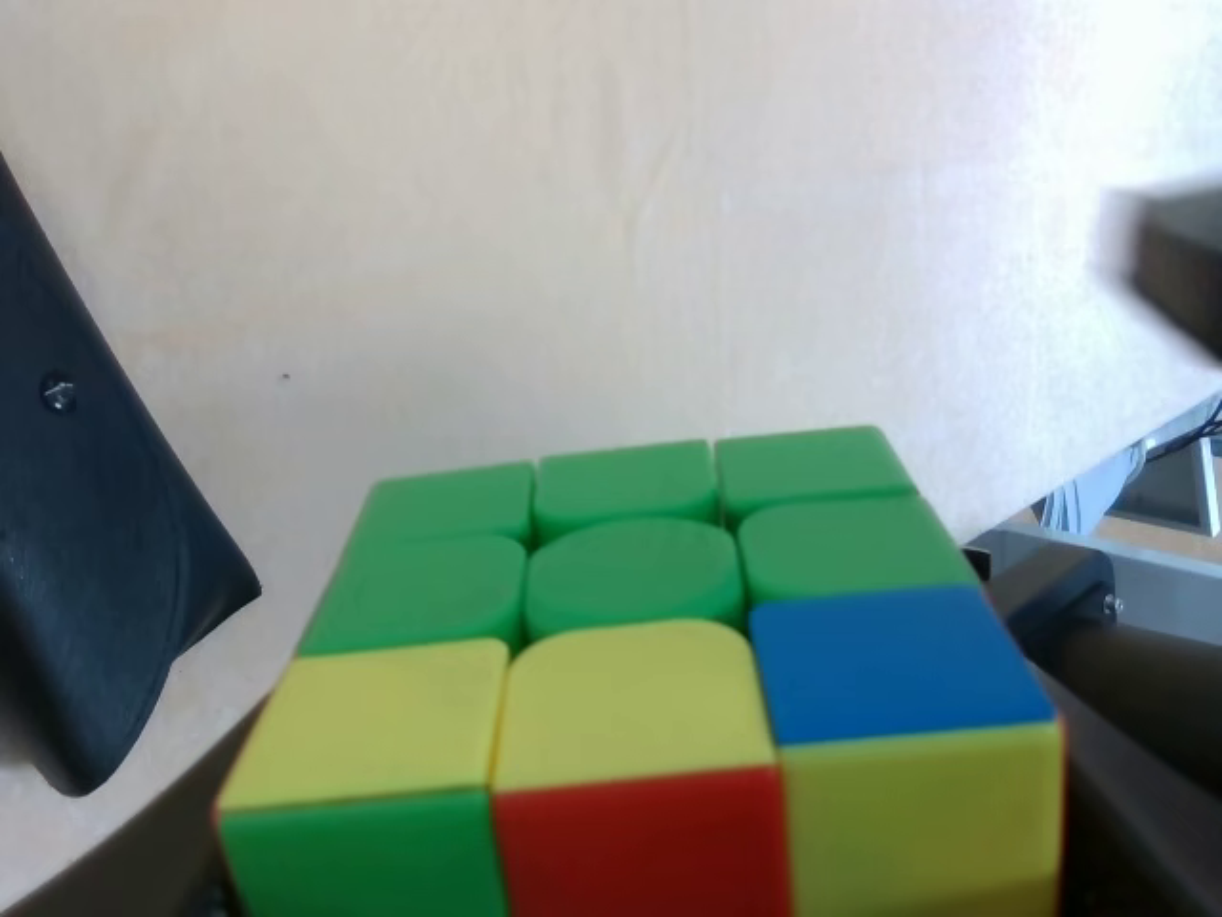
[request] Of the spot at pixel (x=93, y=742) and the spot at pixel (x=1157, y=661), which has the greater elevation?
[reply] The spot at pixel (x=1157, y=661).
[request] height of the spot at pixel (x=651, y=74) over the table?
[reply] 0.0 inches.
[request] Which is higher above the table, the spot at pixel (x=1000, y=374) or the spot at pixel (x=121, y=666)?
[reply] The spot at pixel (x=121, y=666).
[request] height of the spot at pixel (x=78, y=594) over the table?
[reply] 1.2 inches.
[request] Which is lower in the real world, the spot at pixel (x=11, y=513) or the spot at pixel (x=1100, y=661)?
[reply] The spot at pixel (x=11, y=513).
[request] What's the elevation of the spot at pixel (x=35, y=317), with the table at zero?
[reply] 0.9 inches.
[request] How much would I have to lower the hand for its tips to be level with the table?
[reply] 9.3 inches.
